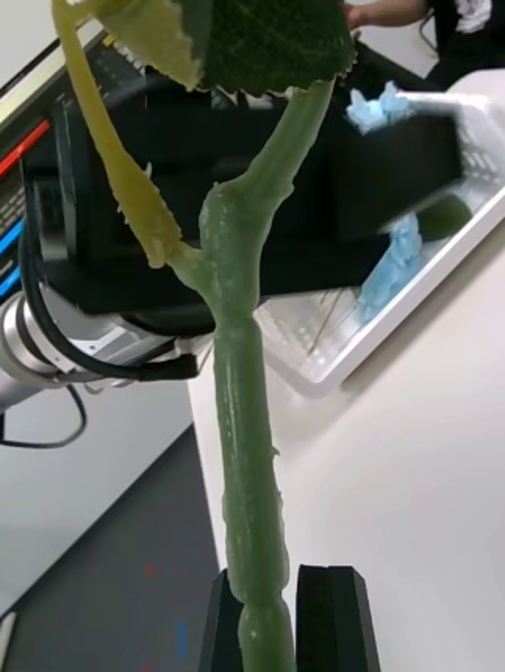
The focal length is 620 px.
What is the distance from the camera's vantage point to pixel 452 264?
642 mm

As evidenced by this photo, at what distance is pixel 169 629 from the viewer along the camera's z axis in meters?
2.003

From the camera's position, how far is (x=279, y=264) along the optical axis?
0.190 meters

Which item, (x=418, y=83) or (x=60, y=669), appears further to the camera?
(x=60, y=669)

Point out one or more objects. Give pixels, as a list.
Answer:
- stem (252,435)

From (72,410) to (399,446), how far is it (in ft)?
7.311

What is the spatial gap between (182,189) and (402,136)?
0.225 feet

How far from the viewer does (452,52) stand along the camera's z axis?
1.504m

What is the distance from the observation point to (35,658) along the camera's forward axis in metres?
2.547

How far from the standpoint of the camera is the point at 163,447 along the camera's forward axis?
9.158ft

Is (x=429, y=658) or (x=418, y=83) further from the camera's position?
(x=418, y=83)

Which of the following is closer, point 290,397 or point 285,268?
point 285,268

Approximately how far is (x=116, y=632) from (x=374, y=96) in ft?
6.510

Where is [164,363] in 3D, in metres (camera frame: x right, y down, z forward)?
(-0.039, 0.012, 0.277)

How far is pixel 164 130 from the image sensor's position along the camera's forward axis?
186 mm

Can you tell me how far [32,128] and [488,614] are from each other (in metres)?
1.865

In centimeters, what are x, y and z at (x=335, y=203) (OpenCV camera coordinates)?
(2.7, -4.4, 20.0)

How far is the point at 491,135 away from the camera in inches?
24.96
